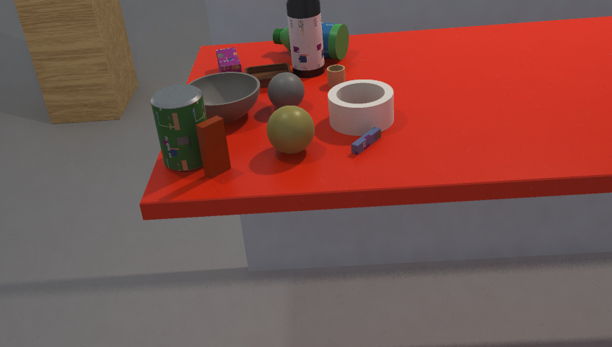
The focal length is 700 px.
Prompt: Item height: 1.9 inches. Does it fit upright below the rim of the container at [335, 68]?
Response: no

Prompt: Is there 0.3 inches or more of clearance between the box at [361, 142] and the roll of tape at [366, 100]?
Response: no

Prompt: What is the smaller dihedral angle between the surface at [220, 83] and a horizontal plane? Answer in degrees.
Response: 67 degrees

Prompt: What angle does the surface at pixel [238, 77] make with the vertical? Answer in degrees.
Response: 11 degrees

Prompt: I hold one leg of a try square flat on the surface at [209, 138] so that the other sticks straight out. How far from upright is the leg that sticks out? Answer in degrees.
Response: 90 degrees

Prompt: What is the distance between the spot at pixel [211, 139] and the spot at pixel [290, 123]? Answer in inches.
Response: 4.5 inches

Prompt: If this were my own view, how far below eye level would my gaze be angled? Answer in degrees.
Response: 31 degrees

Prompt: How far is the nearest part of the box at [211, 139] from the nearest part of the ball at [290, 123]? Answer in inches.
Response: 2.5 inches

